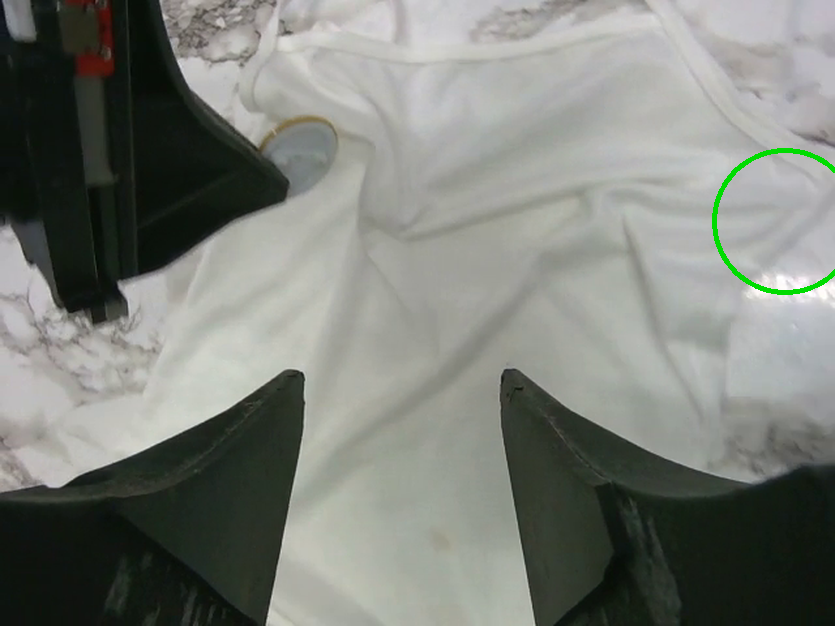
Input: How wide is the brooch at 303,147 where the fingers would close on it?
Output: 2.9 centimetres
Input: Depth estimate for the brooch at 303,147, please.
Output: 21.5 centimetres
